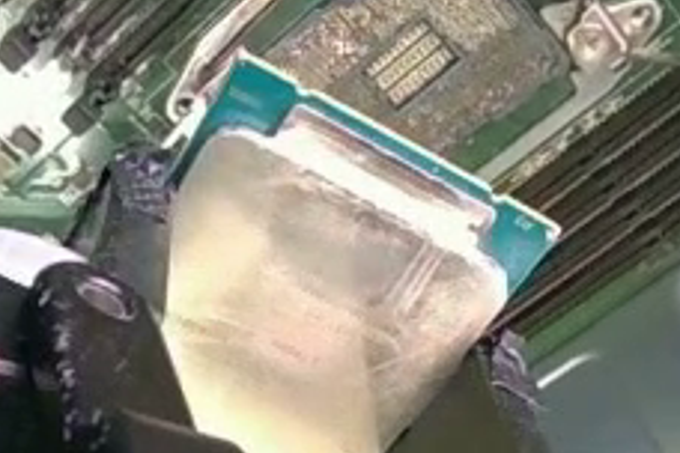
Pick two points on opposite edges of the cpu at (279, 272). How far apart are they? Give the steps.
Actual span: about 4.0 cm
Endpoints: (169, 211), (452, 370)
Span in pixels = sqrt((452 - 169)^2 + (370 - 211)^2) = 325 px
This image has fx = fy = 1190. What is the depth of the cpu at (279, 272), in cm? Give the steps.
Depth = focal length * actual span / span in pixels = 1190 * 4.0 / 325 = 14.6 cm
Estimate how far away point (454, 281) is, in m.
0.140
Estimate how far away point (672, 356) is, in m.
0.295
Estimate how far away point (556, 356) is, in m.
0.324
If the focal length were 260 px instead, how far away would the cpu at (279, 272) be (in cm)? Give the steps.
Depth = focal length * actual span / span in pixels = 260 * 4.0 / 325 = 3.2 cm
